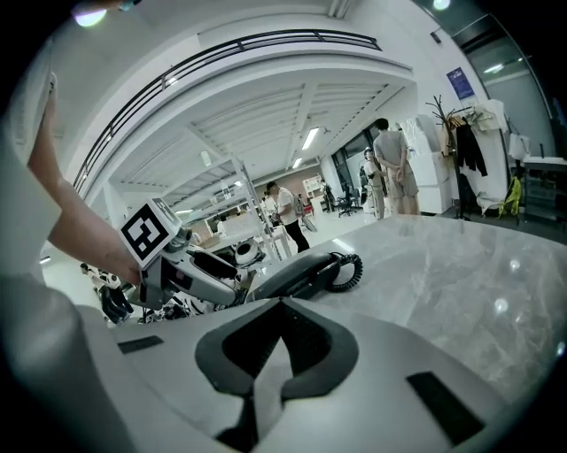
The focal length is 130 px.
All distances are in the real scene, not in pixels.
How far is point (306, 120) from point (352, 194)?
2.989m

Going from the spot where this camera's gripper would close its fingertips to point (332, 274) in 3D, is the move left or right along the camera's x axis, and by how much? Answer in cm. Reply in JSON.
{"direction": "right", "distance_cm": 9.7}

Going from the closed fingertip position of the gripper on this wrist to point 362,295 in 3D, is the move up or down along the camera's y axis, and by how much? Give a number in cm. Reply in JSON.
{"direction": "down", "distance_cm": 6.5}

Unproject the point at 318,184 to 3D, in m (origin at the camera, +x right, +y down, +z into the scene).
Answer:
(1.180, -1.540, 4.465)

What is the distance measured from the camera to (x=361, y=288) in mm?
221

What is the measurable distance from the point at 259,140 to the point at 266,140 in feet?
0.656

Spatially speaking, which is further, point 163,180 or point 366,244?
point 163,180

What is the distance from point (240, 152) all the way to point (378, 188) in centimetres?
339.0

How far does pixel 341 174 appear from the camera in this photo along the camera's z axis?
15.014 ft

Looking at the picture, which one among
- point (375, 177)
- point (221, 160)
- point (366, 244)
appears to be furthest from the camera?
point (375, 177)

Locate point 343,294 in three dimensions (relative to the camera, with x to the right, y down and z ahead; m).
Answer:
(0.111, 0.124, 0.228)

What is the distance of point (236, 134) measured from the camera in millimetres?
2361

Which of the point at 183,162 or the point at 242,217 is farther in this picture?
the point at 183,162

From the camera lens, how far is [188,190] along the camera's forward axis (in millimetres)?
1607

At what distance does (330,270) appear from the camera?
0.233 metres

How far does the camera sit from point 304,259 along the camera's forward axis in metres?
0.257

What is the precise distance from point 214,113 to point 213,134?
51.0 cm

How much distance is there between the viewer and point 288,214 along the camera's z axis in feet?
7.676

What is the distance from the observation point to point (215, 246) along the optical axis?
1.433m

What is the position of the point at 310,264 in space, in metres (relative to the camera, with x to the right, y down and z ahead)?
(0.048, 0.065, 0.240)

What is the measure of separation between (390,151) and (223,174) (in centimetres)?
239.5

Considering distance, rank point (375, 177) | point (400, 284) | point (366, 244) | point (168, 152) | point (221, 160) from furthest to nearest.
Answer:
point (375, 177)
point (168, 152)
point (221, 160)
point (366, 244)
point (400, 284)

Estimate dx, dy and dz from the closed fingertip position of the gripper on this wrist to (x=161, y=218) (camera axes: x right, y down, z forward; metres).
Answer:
(-0.144, -0.065, 0.025)

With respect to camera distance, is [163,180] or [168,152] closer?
[168,152]

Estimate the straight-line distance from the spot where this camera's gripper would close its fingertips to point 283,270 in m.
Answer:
0.156

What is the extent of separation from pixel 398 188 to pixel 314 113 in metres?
2.364

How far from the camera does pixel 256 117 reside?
6.734 ft
